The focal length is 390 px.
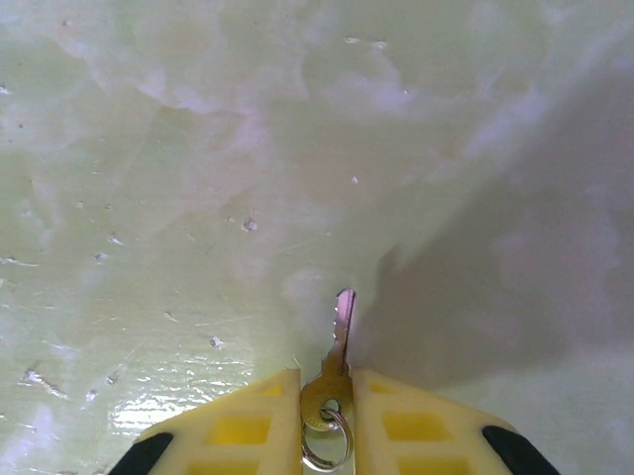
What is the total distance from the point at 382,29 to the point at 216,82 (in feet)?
0.147

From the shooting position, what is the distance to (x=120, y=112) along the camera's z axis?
10.4 centimetres

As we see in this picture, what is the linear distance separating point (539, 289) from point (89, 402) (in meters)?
0.120

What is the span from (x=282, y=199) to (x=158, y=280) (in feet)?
0.130

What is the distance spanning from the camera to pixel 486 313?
9.2cm

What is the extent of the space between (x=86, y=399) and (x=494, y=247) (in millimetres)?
114

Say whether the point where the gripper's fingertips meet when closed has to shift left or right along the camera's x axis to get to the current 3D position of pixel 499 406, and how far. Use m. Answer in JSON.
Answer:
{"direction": "right", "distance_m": 0.041}

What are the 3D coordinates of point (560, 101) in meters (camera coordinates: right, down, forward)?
(0.057, -0.033, 0.091)

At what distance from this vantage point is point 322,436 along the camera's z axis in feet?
0.320

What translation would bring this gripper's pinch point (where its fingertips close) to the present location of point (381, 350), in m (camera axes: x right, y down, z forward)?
(0.014, -0.009, 0.002)

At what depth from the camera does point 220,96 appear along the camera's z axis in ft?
0.330

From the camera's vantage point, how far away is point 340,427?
9.4 centimetres

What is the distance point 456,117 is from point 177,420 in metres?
0.089

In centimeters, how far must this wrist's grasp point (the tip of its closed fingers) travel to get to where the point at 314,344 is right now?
1.1

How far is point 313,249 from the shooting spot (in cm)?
9.7

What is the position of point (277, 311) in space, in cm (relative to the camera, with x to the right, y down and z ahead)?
(-1.1, 1.9, 9.8)

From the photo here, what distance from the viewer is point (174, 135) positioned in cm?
10.2

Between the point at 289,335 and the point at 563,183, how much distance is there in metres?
0.076

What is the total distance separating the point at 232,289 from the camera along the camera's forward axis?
0.327ft

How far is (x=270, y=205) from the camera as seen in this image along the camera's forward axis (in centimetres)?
9.9

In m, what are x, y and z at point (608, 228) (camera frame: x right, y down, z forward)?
(0.068, -0.002, 0.089)
